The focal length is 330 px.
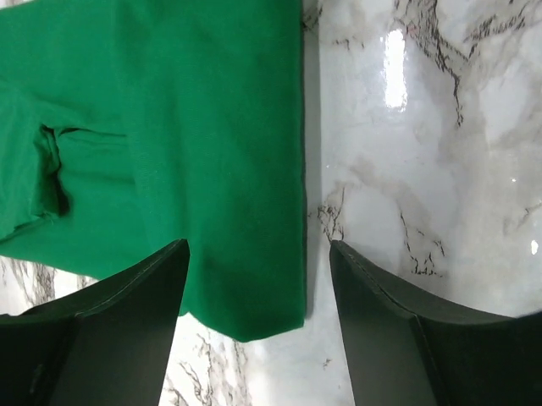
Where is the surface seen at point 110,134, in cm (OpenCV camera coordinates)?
(-10.8, -4.9, 21.9)

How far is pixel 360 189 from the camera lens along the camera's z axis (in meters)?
0.149

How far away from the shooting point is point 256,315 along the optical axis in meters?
0.156

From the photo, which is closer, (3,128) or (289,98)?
(289,98)

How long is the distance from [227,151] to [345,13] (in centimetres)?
7.9

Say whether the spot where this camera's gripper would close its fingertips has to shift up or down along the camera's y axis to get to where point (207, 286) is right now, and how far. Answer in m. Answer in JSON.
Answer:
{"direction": "down", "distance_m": 0.019}

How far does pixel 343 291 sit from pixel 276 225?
0.134 feet

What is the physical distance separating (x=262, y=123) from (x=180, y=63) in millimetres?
46

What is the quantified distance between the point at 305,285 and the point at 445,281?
65 mm

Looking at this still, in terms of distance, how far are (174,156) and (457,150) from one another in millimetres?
120

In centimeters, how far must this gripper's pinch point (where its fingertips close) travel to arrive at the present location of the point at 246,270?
1.2

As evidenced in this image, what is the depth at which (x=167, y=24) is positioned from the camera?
14.5 centimetres

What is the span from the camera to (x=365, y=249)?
15.1cm

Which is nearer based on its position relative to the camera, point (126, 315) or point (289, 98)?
point (126, 315)

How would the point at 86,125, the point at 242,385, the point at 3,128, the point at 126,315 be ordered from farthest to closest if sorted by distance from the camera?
1. the point at 3,128
2. the point at 86,125
3. the point at 242,385
4. the point at 126,315

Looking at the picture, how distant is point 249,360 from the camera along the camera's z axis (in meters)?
0.195

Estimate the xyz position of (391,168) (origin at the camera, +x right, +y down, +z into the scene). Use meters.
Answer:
(0.050, -0.016, 0.141)

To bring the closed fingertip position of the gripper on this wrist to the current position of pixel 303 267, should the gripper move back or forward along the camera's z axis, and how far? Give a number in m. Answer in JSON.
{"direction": "forward", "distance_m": 0.020}

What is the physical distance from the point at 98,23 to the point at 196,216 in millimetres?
156

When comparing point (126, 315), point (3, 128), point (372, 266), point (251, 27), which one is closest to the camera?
point (126, 315)

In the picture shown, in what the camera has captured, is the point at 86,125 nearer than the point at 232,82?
No

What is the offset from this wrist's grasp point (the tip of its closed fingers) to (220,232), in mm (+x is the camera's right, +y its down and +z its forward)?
(-17, -7, 0)

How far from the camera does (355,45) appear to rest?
0.142m

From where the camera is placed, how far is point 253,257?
0.149m

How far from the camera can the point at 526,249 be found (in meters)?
0.121

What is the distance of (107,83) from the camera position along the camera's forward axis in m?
0.216

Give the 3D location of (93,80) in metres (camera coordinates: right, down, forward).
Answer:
(-0.122, -0.086, 0.223)
